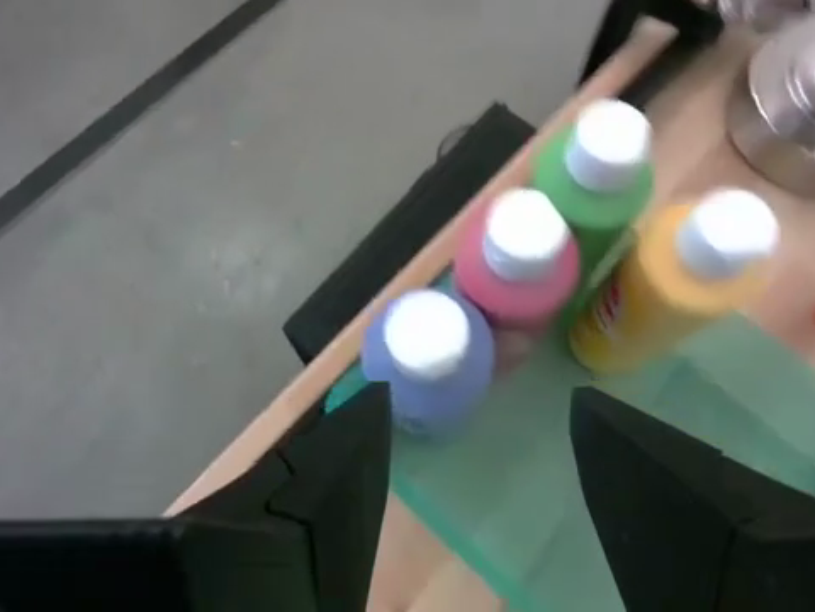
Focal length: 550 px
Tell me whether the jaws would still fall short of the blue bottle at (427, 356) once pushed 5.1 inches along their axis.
No.
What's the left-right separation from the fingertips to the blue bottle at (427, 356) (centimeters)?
1.2 centimeters left, more or less.
